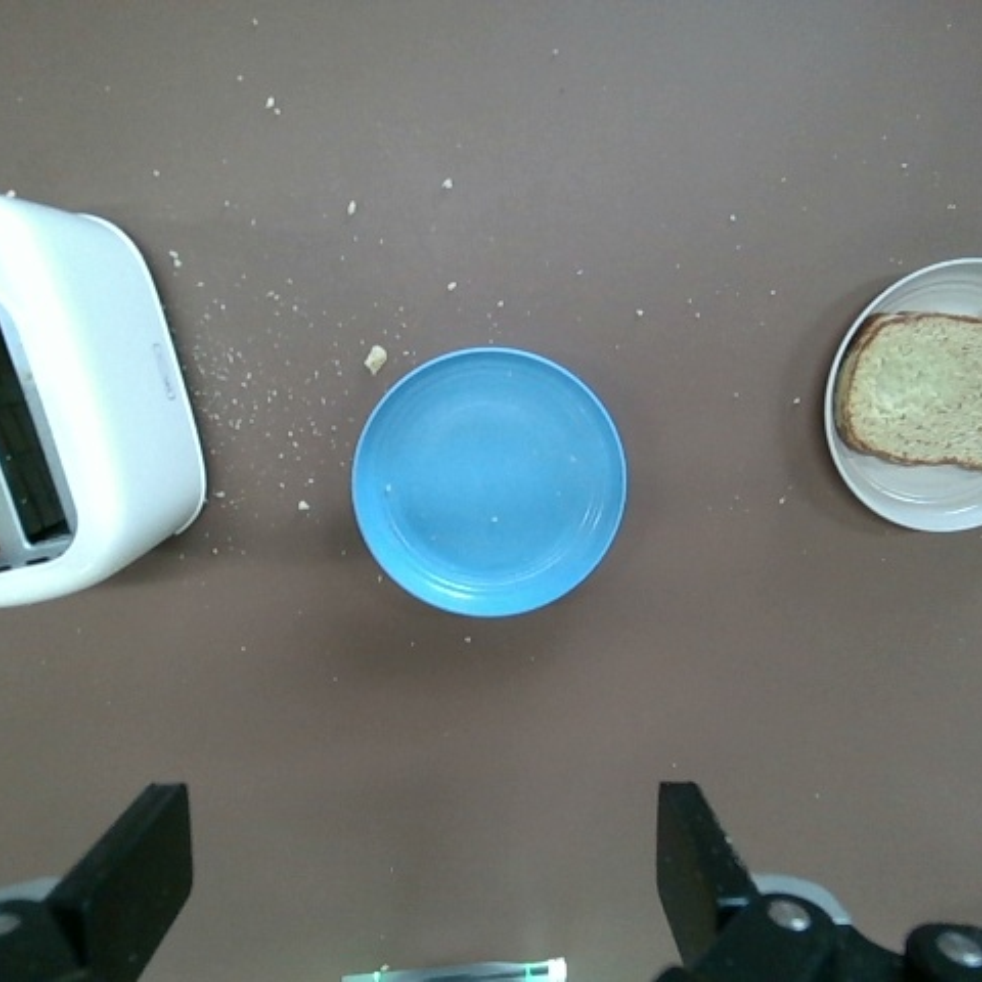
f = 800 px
As seen from the camera, a string stretched from the gripper to the toaster would run in which direction, left or right? Answer: Left
To tow the toaster further from the centre of the photo, which side of it should the rope be tied to, right or left? Answer: Left
